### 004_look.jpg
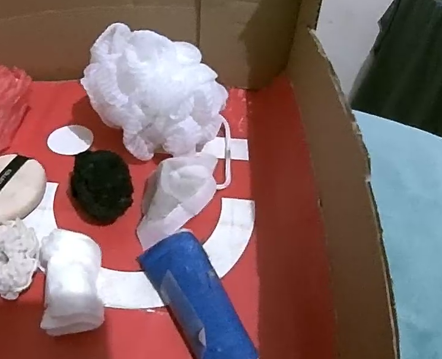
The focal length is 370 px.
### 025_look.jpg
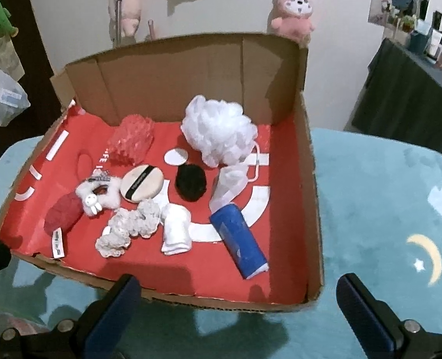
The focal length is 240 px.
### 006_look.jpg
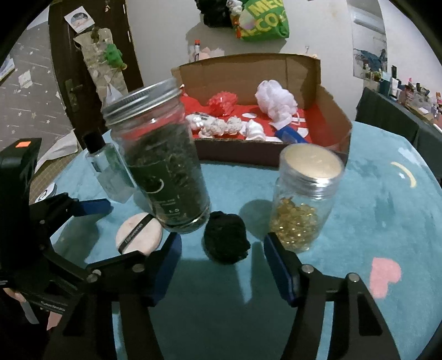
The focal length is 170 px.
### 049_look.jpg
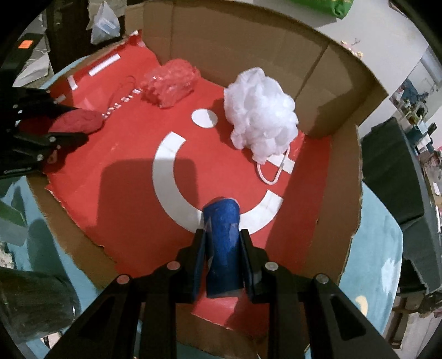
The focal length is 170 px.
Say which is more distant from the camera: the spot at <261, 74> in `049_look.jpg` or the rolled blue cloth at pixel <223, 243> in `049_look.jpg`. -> The spot at <261, 74> in `049_look.jpg`.
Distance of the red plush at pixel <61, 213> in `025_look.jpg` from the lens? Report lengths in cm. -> 23.2 cm.
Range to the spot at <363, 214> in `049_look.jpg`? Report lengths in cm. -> 19.0 cm.
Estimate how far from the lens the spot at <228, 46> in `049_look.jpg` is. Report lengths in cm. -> 16.0 cm.
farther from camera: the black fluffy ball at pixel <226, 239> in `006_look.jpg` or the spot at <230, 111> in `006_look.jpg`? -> The spot at <230, 111> in `006_look.jpg`.
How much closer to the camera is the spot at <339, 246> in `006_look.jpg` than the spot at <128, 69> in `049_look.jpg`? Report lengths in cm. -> 6.9 cm.
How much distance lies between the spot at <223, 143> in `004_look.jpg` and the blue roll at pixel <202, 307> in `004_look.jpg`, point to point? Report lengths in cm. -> 12.8 cm.
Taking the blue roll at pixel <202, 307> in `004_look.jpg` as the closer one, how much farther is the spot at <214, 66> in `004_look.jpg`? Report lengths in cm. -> 12.8 cm.
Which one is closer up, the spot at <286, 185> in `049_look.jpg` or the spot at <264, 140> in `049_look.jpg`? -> The spot at <264, 140> in `049_look.jpg`.
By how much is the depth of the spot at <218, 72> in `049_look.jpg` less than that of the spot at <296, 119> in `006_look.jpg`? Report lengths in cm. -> 10.6 cm.
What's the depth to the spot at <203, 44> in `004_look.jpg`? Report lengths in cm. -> 26.6 cm.
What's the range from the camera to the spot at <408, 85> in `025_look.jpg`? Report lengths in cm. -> 62.8 cm.
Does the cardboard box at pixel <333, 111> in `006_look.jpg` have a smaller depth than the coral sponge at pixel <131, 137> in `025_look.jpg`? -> Yep.
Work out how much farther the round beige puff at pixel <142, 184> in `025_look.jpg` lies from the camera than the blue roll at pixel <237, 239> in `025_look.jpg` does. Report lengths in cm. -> 5.4 cm.
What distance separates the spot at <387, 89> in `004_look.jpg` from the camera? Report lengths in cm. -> 102.7 cm.
